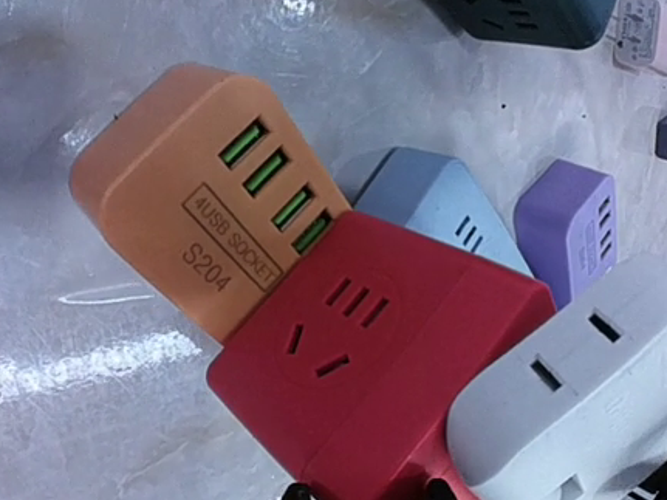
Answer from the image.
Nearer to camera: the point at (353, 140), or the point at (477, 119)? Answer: The point at (353, 140).
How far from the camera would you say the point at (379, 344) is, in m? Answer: About 0.108 metres.
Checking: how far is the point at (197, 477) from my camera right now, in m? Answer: About 0.181 metres.
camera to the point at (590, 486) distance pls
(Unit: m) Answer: About 0.092 metres.
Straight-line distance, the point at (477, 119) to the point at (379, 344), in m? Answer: About 0.135 metres.
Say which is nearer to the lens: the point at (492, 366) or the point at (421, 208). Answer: The point at (492, 366).
